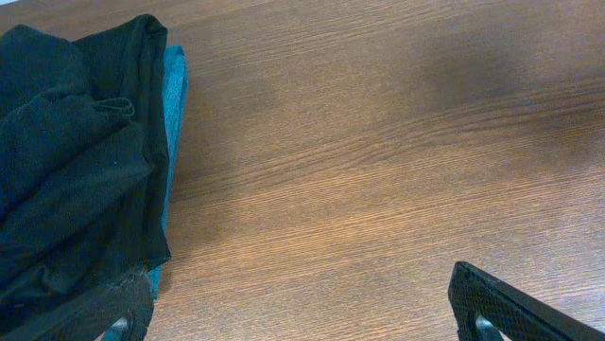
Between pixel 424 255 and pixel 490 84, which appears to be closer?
pixel 424 255

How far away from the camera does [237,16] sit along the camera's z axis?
1.439 feet

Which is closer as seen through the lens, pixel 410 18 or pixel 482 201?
pixel 482 201

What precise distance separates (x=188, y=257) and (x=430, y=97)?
32.7 centimetres

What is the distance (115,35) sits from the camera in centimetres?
35.7

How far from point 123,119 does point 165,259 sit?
131 millimetres

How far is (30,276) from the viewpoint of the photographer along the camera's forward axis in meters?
0.214

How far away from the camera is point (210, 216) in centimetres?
34.1

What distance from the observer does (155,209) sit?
0.287 meters

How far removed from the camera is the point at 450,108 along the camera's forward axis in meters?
0.351

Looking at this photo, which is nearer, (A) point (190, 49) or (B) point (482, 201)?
(B) point (482, 201)

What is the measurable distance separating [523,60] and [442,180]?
0.605 ft

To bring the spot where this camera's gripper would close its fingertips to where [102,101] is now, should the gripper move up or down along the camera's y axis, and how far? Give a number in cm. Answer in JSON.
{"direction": "up", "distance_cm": 8.9}

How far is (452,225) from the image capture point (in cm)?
30.9

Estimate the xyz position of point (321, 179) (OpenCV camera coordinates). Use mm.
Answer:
(20, 9, 340)

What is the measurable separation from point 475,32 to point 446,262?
0.286 metres

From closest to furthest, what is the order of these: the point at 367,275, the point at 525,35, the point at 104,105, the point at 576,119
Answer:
1. the point at 104,105
2. the point at 367,275
3. the point at 576,119
4. the point at 525,35

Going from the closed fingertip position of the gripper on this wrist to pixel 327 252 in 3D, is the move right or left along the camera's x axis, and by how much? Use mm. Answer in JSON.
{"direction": "right", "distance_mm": 26}

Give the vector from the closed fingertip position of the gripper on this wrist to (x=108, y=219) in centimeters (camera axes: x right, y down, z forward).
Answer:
(-15.4, 0.4, 14.7)

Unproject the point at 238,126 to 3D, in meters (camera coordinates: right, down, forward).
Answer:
(-0.079, -0.055, 0.375)

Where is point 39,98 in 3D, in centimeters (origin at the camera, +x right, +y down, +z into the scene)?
(-18.9, -5.2, 21.7)

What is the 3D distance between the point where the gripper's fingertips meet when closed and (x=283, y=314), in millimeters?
230

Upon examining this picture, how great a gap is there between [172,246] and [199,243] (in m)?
0.032

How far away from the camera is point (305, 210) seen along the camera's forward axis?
331 millimetres

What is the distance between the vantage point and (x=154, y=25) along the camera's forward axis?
0.355 meters

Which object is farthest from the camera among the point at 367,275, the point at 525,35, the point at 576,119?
the point at 525,35

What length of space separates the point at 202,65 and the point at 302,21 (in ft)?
0.492
